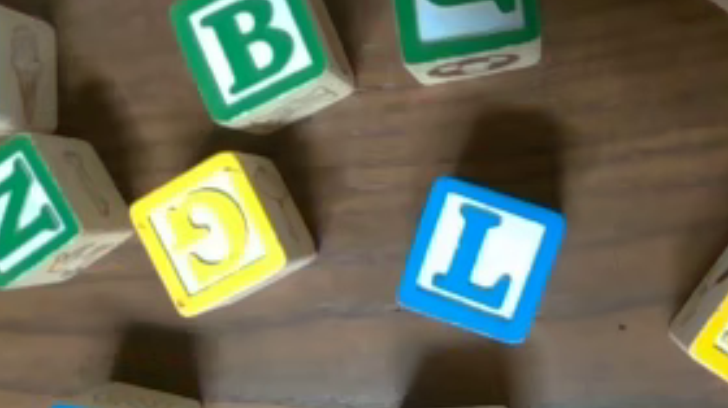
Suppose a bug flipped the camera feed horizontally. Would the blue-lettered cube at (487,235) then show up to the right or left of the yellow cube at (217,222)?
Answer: Left
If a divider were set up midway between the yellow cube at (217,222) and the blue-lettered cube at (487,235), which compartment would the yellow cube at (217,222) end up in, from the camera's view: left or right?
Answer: Left
